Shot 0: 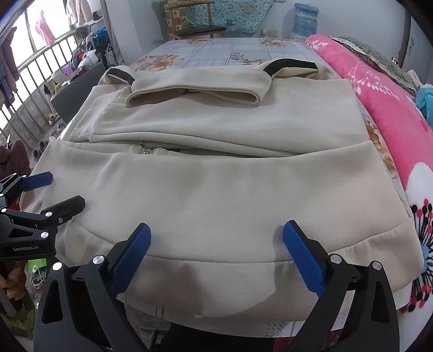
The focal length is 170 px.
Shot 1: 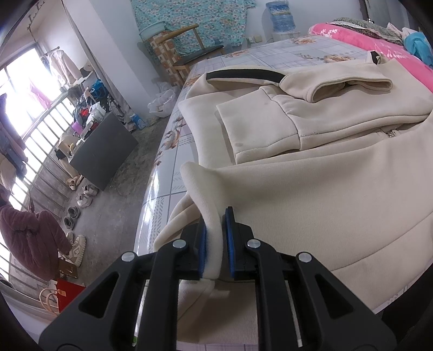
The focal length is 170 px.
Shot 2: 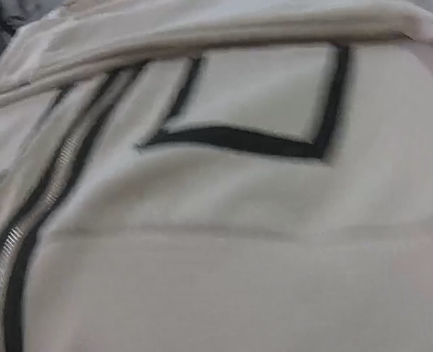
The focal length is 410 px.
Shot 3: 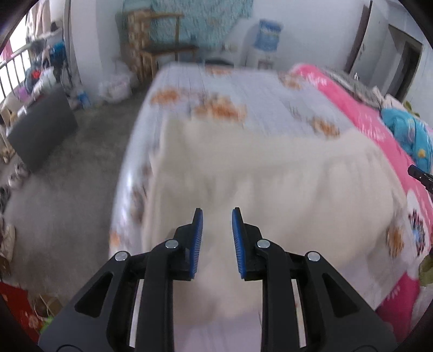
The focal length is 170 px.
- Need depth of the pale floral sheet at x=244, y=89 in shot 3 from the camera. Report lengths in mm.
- Close to 400 mm.
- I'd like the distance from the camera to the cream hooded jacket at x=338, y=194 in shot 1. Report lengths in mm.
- It's 98 mm away.
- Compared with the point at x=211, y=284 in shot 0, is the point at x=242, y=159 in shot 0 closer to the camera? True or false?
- false
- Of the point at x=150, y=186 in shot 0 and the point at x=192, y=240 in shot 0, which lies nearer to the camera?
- The point at x=192, y=240 in shot 0 is nearer the lens.
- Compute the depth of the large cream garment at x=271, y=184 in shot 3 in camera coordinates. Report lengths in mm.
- It's about 179 mm away.
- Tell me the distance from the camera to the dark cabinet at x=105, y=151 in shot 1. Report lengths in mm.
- I'd say 1105 mm.
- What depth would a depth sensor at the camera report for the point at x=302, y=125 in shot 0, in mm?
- Roughly 143 mm.
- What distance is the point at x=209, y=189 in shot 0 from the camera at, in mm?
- The point at x=209, y=189 in shot 0 sits about 131 mm away.
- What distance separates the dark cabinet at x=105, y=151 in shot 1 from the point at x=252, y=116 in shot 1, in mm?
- They're about 1321 mm apart.
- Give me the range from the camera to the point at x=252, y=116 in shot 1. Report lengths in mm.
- Looks like 174 mm.
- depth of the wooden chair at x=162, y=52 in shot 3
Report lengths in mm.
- Close to 881 mm.
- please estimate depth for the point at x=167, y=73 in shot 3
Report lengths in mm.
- Maybe 423 mm.
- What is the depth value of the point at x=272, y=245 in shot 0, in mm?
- 103 mm from the camera.
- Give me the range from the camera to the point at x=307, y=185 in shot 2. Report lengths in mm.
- It's roughly 191 mm from the lens.
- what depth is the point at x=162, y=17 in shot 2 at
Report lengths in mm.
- About 368 mm from the camera.
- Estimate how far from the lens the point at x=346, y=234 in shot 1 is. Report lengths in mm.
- Around 80 mm.
